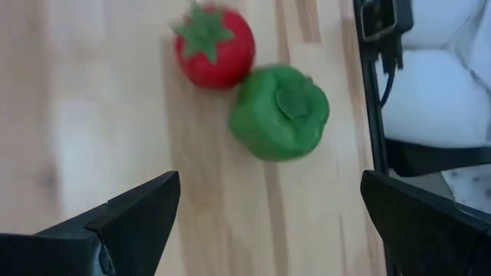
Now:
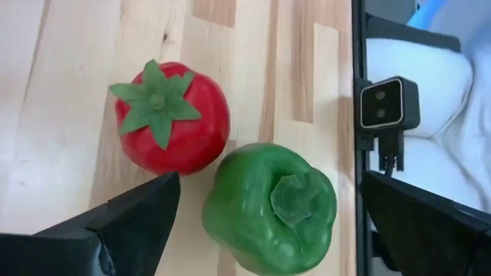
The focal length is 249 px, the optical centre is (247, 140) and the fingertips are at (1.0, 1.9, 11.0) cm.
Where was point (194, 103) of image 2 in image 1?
[229, 28]
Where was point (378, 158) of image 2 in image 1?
[382, 64]
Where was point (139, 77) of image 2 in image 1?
[187, 18]
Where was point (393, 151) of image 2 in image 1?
[394, 54]
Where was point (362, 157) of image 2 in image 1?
[368, 67]
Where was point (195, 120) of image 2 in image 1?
[231, 41]
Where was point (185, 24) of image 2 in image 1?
out of view
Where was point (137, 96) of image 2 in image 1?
[189, 31]
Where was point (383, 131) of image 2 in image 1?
[384, 39]
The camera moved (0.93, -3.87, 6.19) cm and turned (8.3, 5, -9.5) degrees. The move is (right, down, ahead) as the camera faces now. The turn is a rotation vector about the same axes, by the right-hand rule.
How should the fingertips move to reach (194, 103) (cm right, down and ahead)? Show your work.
Same point in image 1: (229, 28)
Lens distortion: small
Corrected for the turn = (229, 28) rotated by (-8.3, -5, 9.5) degrees = (224, 65)
Shift in y = 65 - 103 = -38 px
Pixels from centre = 65 - 140 = -75 px
Depth = (focal length × move down - pixels from centre × move ahead) / shift = (249 × (-3.87) - (-75) × 6.19) / (-38) = (-963.63 - (-464.25)) / (-38) = -499.38 / (-38) = 13.1 cm
Right of the camera = (x - centre x) × depth / focal length = (194 - 247) × 13.1 / 249 = -2.8 cm
Down from the camera = (y - centre y) × depth / focal length = (103 - 140) × 13.1 / 249 = -1.9 cm
Offset = (right, down, depth) - fingertips = (-2.8, -1.9, 13.1) - (1.0, 1.9, 11.0) = (-3.8, -3.8, 2.1) cm
If I closed now, would that point be between the fingertips? no
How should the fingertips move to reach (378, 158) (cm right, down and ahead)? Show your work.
Same point in image 1: (382, 64)
Lens distortion: small
Corrected for the turn = (382, 64) rotated by (-8.3, -5, 9.5) degrees = (359, 124)
Shift in y = 124 - 158 = -34 px
Pixels from centre = 124 - 140 = -16 px
Depth = (focal length × move down - pixels from centre × move ahead) / shift = (249 × (-3.87) - (-16) × 6.19) / (-34) = (-963.63 - (-99.04)) / (-34) = -864.59 / (-34) = 25.4 cm
Right of the camera = (x - centre x) × depth / focal length = (378 - 247) × 25.4 / 249 = 13.4 cm
Down from the camera = (y - centre y) × depth / focal length = (158 - 140) × 25.4 / 249 = 1.8 cm
Offset = (right, down, depth) - fingertips = (13.4, 1.8, 25.4) - (1.0, 1.9, 11.0) = (12.4, -0.1, 14.4) cm
If I closed now, would that point be between the fingertips? no
